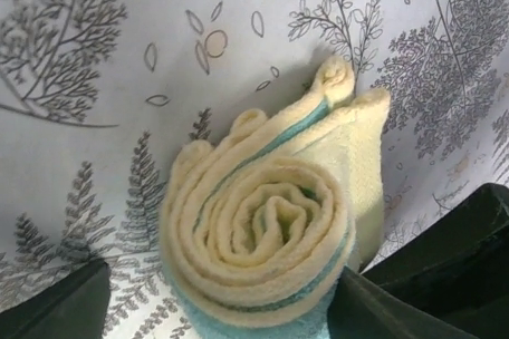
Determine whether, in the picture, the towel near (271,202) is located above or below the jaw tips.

The towel near (271,202) appears above the jaw tips in the picture.

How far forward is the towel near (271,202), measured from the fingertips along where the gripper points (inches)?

Approximately 0.3 inches.

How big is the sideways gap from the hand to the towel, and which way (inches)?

0.6 inches to the right, approximately.

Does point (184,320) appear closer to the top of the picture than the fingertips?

No.

